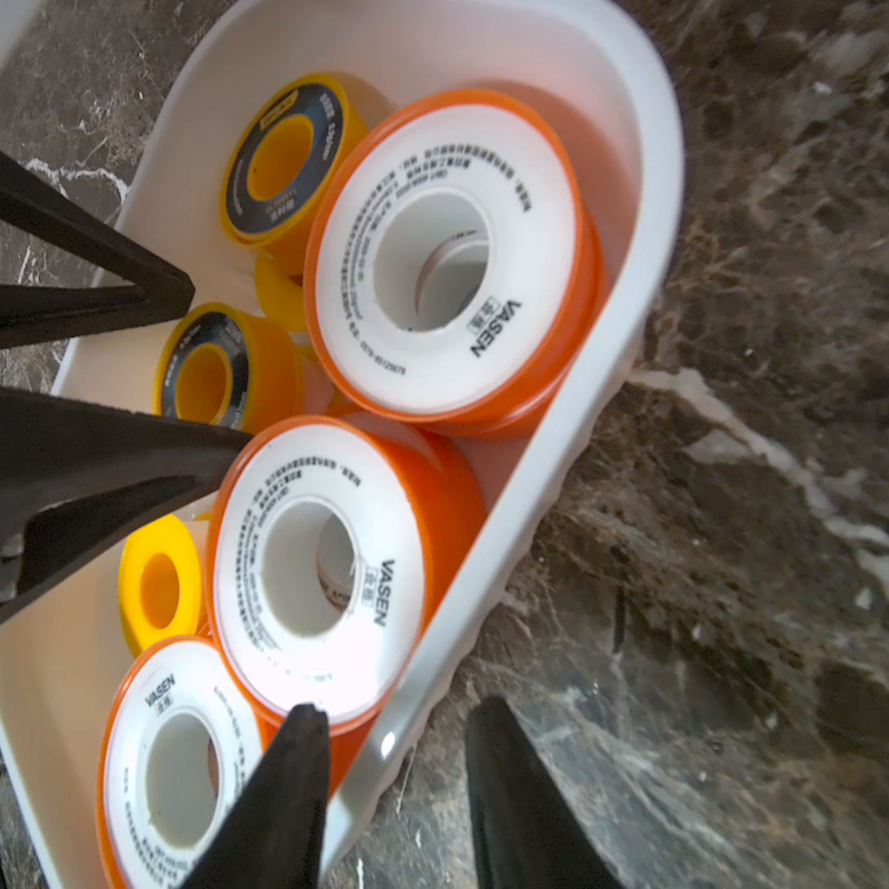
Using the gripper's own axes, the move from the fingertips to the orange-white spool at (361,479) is 1 cm to the left, 3 cm up and 4 cm forward.
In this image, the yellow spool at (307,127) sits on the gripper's left.
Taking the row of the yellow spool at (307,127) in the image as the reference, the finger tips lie below it.
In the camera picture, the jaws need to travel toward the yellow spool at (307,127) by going up.
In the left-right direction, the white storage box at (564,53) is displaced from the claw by 3 cm to the right.
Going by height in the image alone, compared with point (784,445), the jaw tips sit lower.
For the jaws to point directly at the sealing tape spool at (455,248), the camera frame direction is up.
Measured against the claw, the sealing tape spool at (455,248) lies right.
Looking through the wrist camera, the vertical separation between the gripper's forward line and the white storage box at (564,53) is 11 cm up.
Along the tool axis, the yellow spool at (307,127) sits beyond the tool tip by 11 cm.
